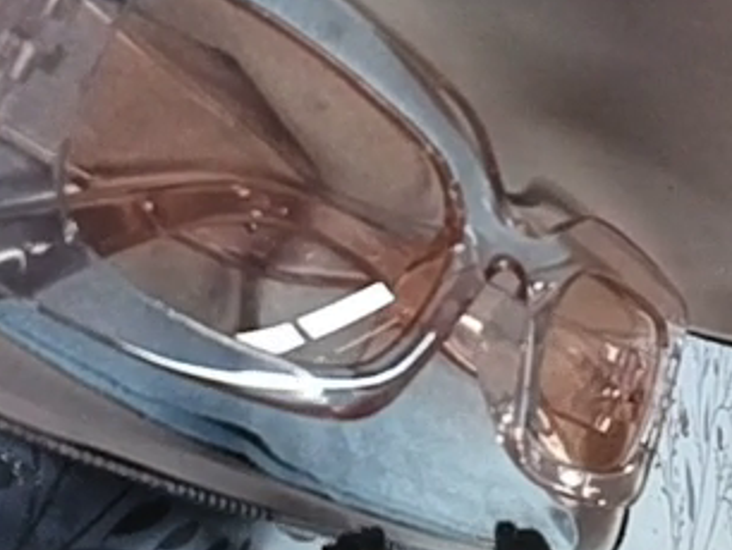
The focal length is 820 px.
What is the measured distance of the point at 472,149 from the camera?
0.105m

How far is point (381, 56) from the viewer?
9.5cm

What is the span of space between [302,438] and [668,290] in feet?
0.242

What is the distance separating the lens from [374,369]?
9.0 centimetres

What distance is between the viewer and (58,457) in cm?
8.6

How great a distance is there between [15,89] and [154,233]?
0.061ft

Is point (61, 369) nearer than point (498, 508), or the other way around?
point (61, 369)

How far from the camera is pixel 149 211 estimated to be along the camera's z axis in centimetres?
7.5

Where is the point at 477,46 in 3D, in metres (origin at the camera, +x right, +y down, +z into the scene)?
(0.015, -0.030, 0.104)

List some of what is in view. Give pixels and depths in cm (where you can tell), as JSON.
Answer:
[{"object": "pale blue cloth", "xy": [163, 379], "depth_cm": 7.6}, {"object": "pinkish see-through glasses", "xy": [283, 209]}]

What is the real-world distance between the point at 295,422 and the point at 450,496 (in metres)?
0.025

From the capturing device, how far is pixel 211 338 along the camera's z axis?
0.257 ft

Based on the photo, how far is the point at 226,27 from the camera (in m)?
0.080

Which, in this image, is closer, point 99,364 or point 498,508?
point 99,364

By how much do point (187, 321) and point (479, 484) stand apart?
1.75 inches

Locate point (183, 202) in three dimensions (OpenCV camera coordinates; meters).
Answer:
(-0.018, -0.007, 0.078)

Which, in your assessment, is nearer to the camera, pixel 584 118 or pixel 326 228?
pixel 326 228

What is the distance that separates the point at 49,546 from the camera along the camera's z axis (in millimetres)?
83
